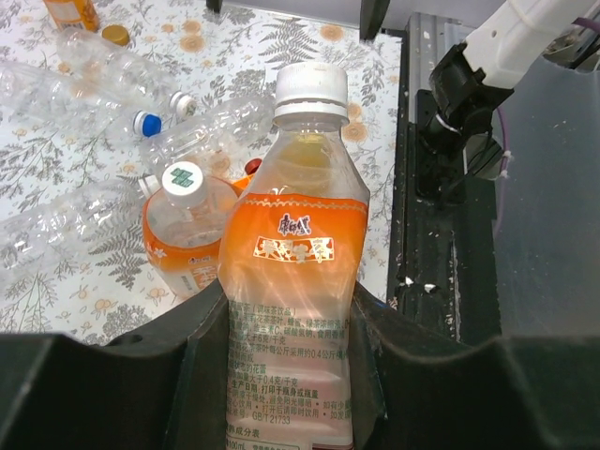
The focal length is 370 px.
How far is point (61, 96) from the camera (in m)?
0.484
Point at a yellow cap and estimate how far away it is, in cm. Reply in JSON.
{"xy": [115, 33], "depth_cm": 57.7}
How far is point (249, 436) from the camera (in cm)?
10.0
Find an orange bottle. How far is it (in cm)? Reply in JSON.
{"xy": [292, 239], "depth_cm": 10.7}
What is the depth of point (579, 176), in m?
0.551
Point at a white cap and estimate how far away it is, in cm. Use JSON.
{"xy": [311, 86], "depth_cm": 13.9}
